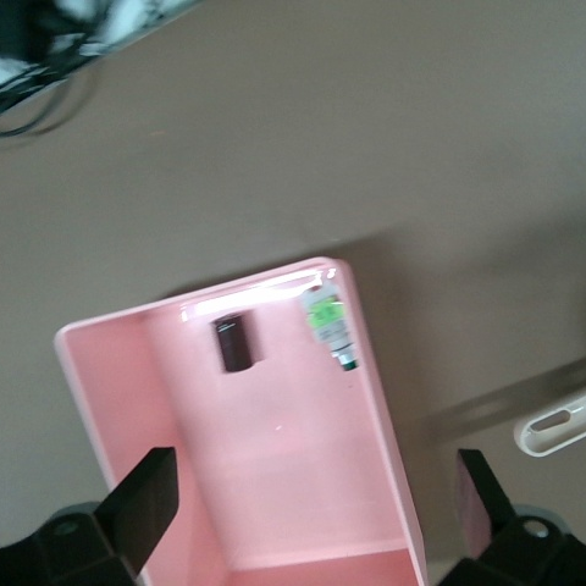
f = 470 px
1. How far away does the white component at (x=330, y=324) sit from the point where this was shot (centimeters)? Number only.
41.9
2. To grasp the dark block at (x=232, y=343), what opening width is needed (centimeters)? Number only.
2.8
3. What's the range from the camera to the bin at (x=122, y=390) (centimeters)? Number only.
43.4
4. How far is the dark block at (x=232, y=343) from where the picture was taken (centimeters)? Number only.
44.7
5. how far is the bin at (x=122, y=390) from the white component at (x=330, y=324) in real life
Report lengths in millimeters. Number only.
202
